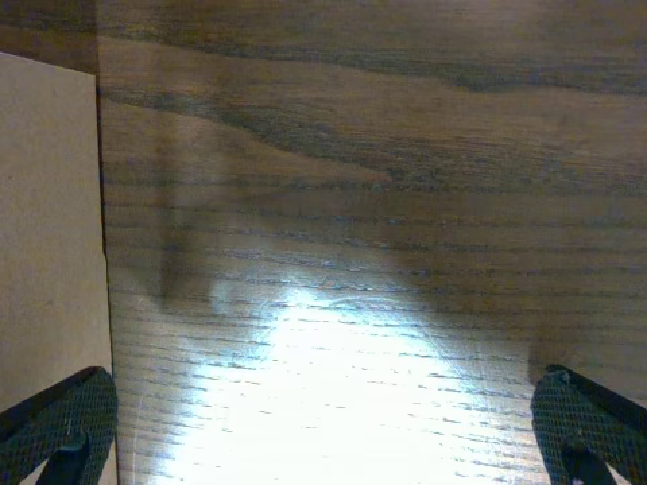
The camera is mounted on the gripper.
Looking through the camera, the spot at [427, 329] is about 103 millimeters away.
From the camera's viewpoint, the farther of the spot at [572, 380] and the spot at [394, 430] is the spot at [394, 430].
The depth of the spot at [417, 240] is 100 millimeters.
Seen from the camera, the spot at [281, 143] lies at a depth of 101 millimeters.
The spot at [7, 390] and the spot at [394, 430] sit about 85 millimeters from each other.
